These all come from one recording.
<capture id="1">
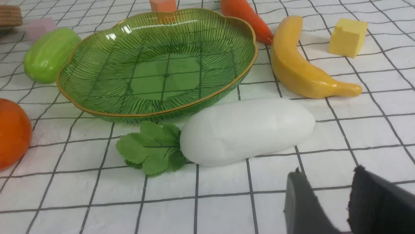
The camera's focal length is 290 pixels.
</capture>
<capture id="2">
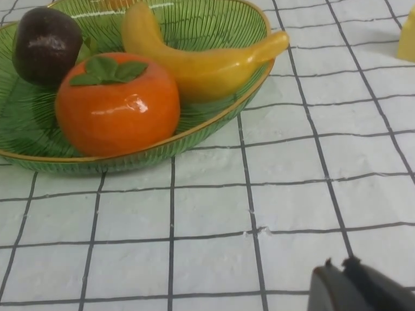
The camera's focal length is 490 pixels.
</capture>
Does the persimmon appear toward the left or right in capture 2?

left

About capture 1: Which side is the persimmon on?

left

